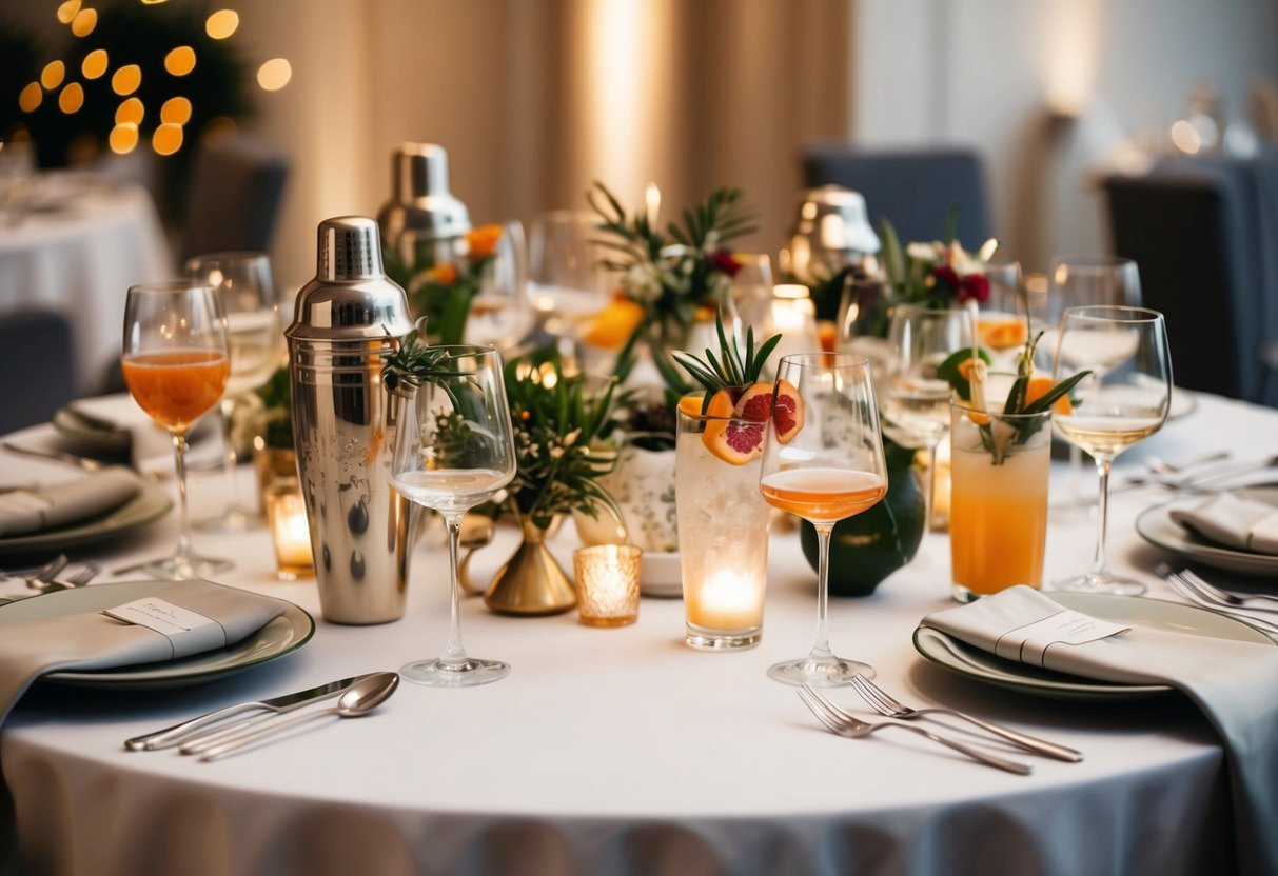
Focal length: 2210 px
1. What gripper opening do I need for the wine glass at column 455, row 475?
About 0.07m.
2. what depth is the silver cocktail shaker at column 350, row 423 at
About 1.41m.
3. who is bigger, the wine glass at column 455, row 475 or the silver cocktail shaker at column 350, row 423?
The silver cocktail shaker.
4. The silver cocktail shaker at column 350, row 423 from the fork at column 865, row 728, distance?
About 0.40m.
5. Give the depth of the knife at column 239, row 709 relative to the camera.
About 1.26m.
